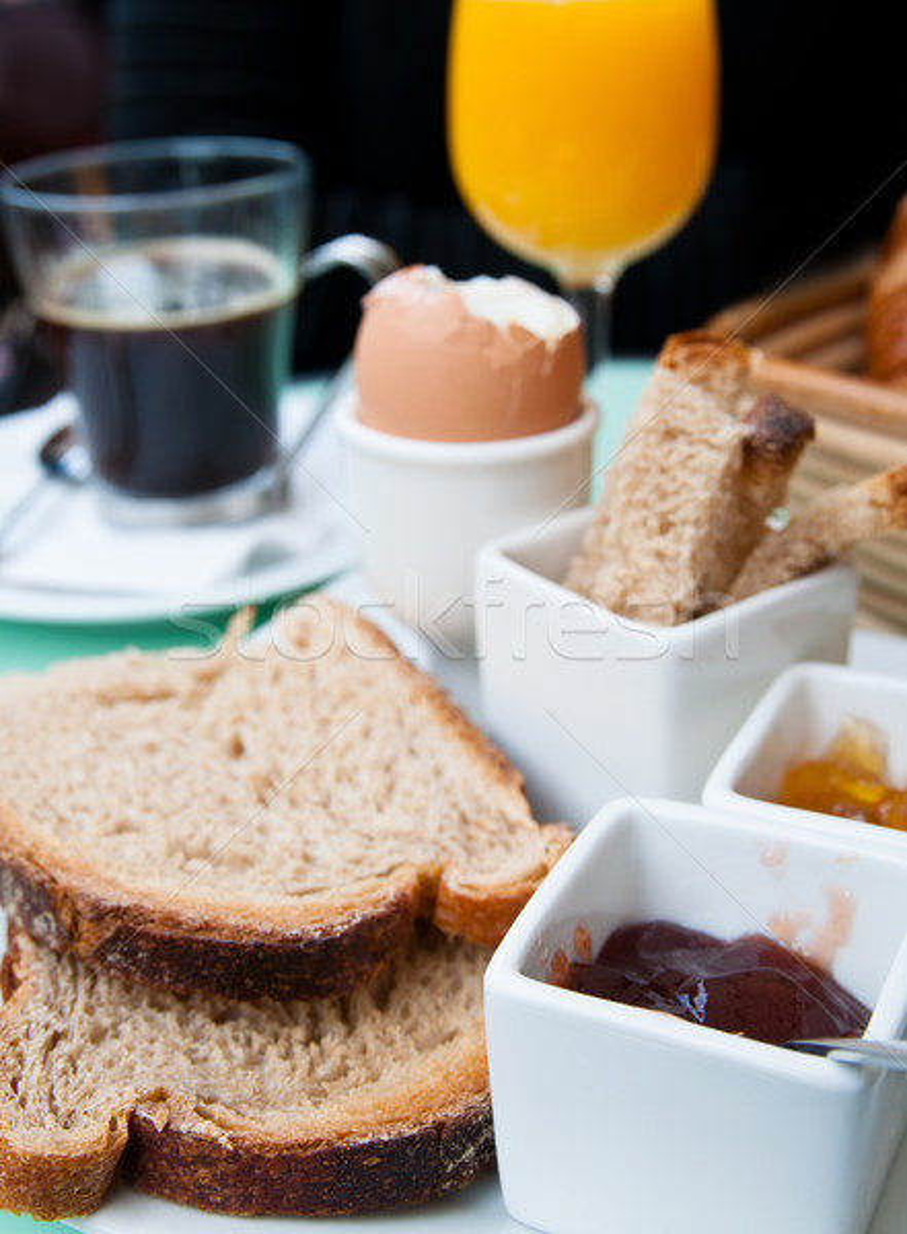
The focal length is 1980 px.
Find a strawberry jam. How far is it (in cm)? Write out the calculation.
Position in the image: (718, 984)
Endpoints: (562, 967), (866, 1012)
Span in the image = sqrt((866 - 562)^2 + (1012 - 967)^2) = 307 px
Real span: about 4.6 cm
Depth = focal length * real span / span in the image = 1980 * 4.6 / 307 = 29.7 cm
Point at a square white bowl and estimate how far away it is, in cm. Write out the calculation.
Position in the image: (628, 673)
Endpoints: (484, 685), (846, 657)
Span in the image = sqrt((846 - 484)^2 + (685 - 657)^2) = 363 px
Real span: about 6.5 cm
Depth = focal length * real span / span in the image = 1980 * 6.5 / 363 = 35.5 cm
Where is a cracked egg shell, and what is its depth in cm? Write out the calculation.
Position in the image: (467, 358)
Endpoints: (354, 352), (585, 367)
Span in the image = sqrt((585 - 354)^2 + (367 - 352)^2) = 231 px
Real span: about 4.5 cm
Depth = focal length * real span / span in the image = 1980 * 4.5 / 231 = 38.6 cm
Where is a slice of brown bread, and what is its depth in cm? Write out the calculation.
Position in the image: (687, 486)
Endpoints: (630, 615), (747, 350)
Span in the image = sqrt((747 - 630)^2 + (615 - 350)^2) = 290 px
Real span: about 5.2 cm
Depth = focal length * real span / span in the image = 1980 * 5.2 / 290 = 35.5 cm
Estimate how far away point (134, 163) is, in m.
0.522
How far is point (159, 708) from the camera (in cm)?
39.8
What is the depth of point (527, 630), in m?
0.360
